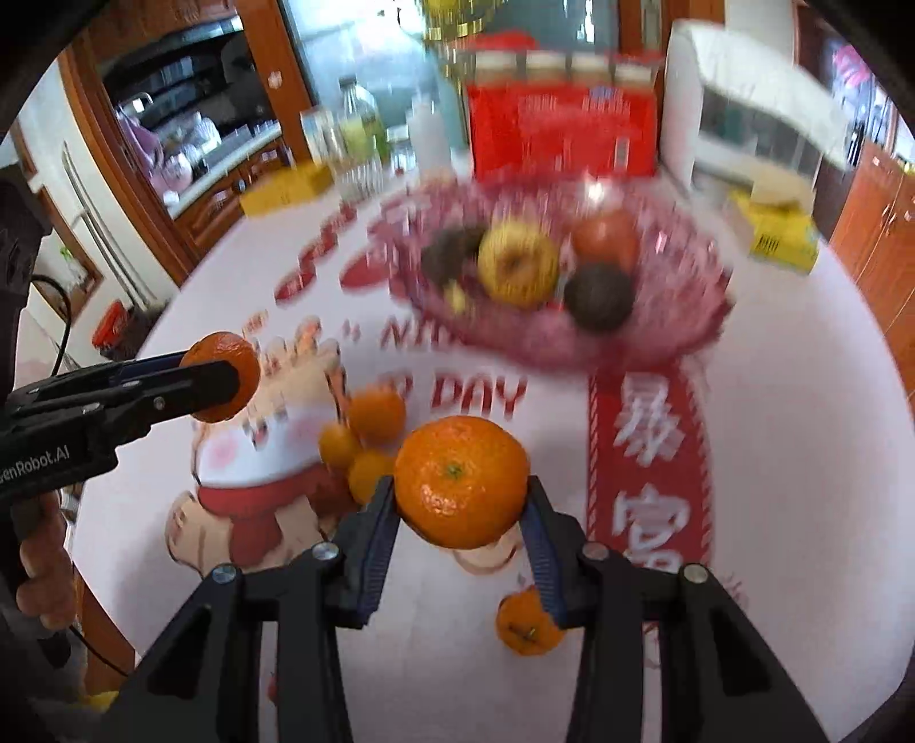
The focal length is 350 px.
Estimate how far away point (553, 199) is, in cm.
32.2
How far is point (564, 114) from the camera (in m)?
0.340
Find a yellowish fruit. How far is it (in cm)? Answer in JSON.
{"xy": [370, 465], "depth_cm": 21.2}
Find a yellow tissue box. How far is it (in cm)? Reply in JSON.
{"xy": [287, 187], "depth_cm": 49.1}
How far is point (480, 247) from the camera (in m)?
0.266
